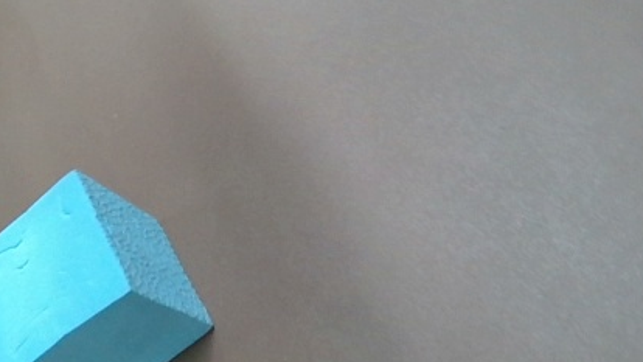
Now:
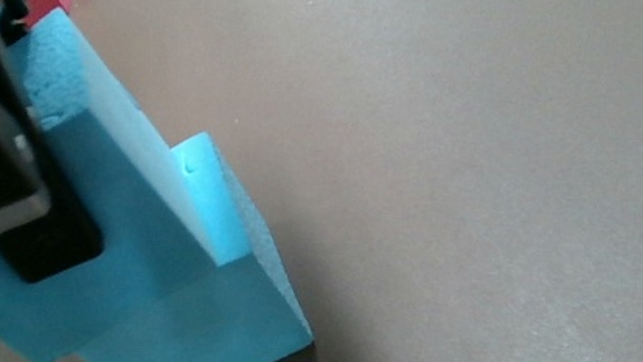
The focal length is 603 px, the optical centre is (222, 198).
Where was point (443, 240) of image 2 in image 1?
[308, 212]
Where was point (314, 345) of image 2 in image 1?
[214, 328]
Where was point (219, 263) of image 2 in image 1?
[105, 304]
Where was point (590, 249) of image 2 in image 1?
[426, 203]
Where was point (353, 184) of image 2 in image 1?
[227, 167]
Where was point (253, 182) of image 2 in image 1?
[140, 178]
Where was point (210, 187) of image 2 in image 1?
[87, 227]
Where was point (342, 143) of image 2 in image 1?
[212, 126]
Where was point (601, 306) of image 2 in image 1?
[437, 255]
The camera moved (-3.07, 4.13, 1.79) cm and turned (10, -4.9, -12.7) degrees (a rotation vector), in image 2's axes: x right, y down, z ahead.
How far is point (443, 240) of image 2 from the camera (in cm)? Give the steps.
Same point in image 1: (308, 212)
Lens distortion: small
Without the rotation = (308, 212) rotated by (-10, 4.9, 12.7) degrees = (346, 344)
Parallax in y = 344 - 240 = 104 px
Pixels from centre = 344 - 198 = 146 px
Depth = (focal length × move down - pixels from centre × move ahead) / parallax = (603 × 4.13 - 146 × 1.79) / 104 = (2490.39 - 261.34) / 104 = 2229.05 / 104 = 21.4 cm
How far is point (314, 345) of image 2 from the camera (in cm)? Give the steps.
Same point in image 1: (214, 328)
Lens distortion: small
Without the rotation = (214, 328) rotated by (-10, 4.9, 12.7) degrees = (224, 443)
Parallax in y = 443 - 345 = 98 px
Pixels from centre = 443 - 198 = 245 px
Depth = (focal length × move down - pixels from centre × move ahead) / parallax = (603 × 4.13 - 245 × 1.79) / 98 = (2490.39 - 438.55) / 98 = 2051.84 / 98 = 20.9 cm
